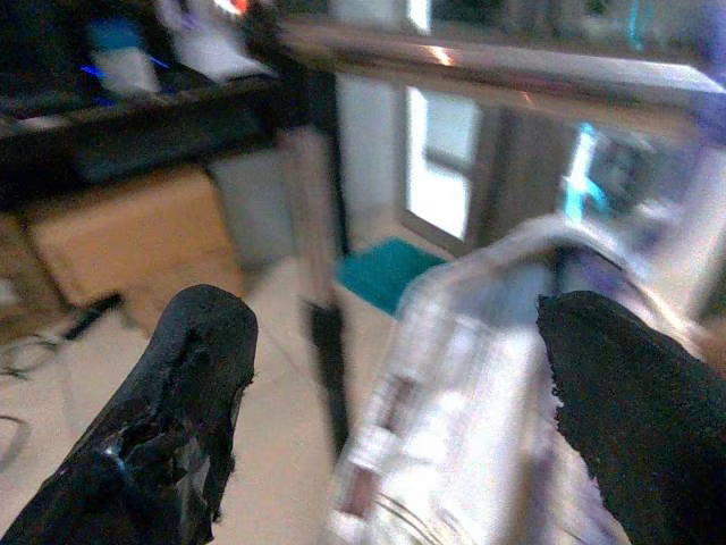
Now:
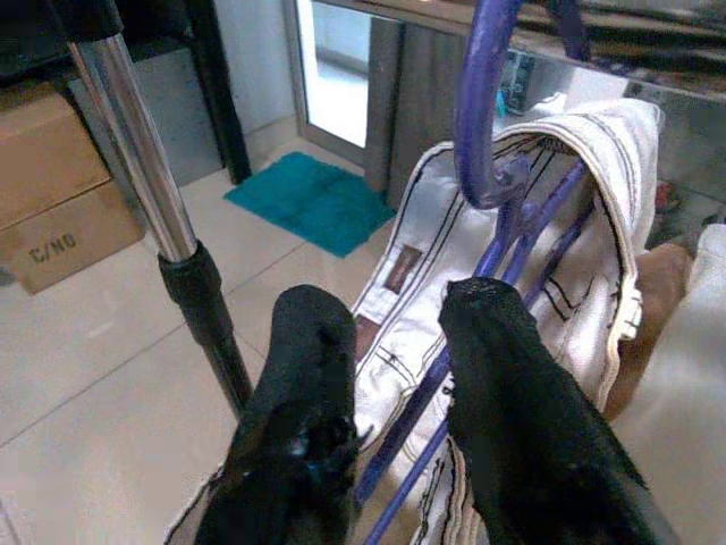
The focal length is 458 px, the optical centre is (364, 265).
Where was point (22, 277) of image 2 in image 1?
[144, 325]
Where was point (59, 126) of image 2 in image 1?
[200, 200]
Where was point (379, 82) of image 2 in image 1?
[480, 179]
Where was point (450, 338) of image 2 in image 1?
on the gripper
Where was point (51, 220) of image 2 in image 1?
[177, 278]
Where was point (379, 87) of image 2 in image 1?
[480, 184]
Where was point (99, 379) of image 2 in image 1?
hidden
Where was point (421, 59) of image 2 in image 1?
[523, 161]
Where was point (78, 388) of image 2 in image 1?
hidden
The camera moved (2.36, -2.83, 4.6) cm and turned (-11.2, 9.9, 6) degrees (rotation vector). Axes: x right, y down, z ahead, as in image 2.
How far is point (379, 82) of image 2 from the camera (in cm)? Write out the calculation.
Same point in image 1: (480, 179)
Lens distortion: small
With the camera's turn undone = (480, 179) rotated by (11.2, -9.9, -6) degrees = (388, 77)
Parallax in x = 388 - 379 = 9 px, too small to triangulate
Depth by eye ≈ 100.4 cm
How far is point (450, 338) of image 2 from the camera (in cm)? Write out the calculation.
Same point in image 1: it moves with the camera, so can't triangulate
Depth by eye ≈ 9.6 cm
